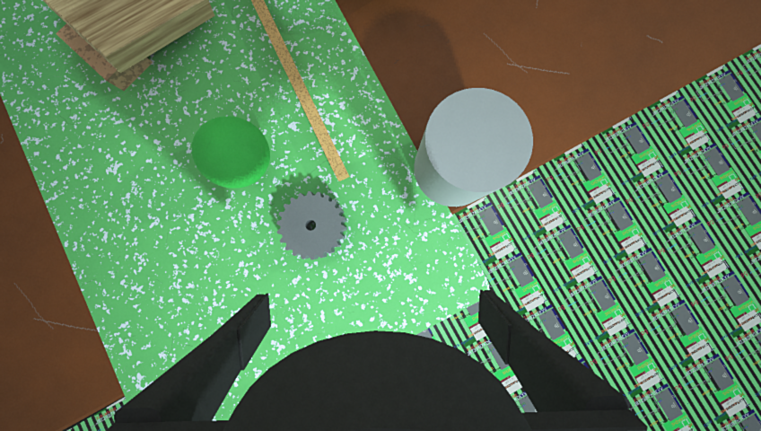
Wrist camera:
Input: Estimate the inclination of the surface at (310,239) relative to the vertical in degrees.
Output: 90 degrees
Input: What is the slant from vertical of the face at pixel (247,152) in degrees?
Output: 41 degrees
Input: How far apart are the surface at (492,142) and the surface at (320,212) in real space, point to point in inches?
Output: 4.5 inches
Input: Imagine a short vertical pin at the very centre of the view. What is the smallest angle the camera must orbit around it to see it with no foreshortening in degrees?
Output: 85 degrees
